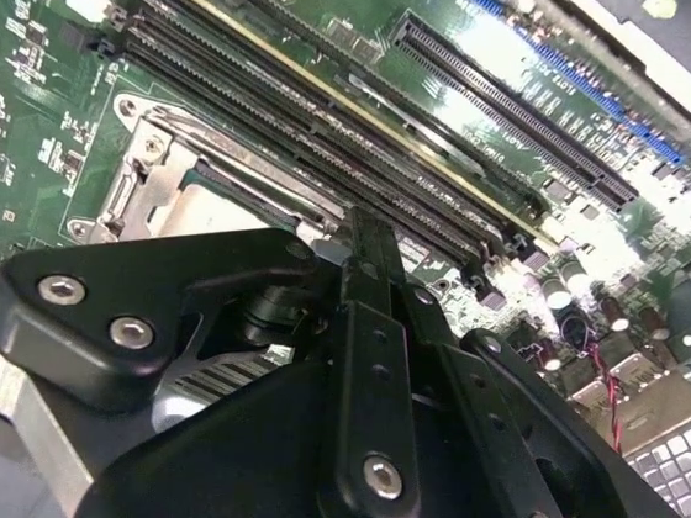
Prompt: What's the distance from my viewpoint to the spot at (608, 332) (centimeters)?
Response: 19.4 centimeters.

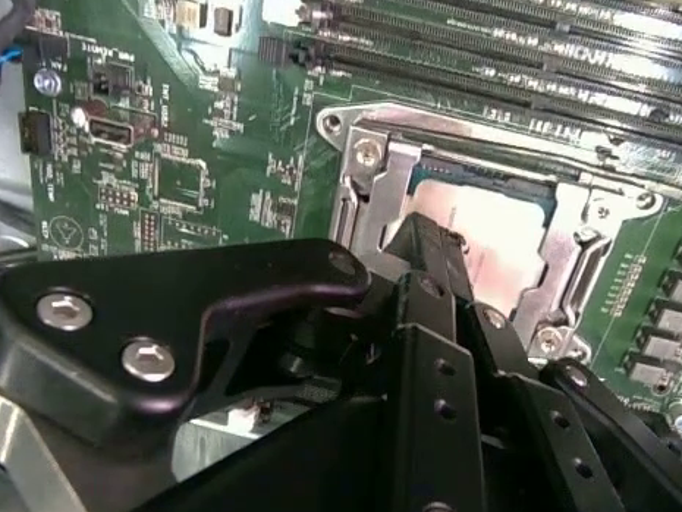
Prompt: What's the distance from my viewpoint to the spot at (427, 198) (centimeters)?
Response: 17.1 centimeters.

